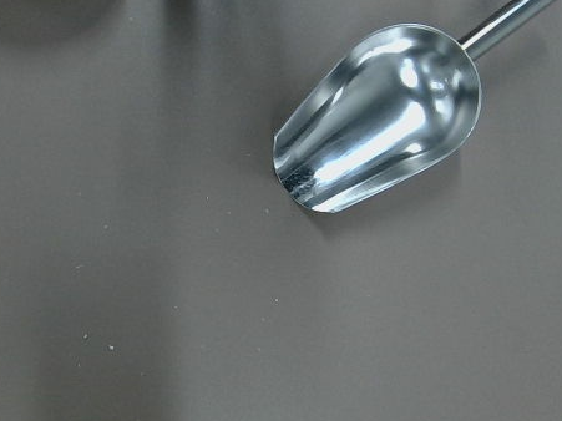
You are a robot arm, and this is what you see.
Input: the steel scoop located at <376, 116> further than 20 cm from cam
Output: yes
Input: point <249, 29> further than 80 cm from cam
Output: no
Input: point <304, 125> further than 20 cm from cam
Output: yes
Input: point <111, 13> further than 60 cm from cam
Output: no
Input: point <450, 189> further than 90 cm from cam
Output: no
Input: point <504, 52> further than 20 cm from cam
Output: yes
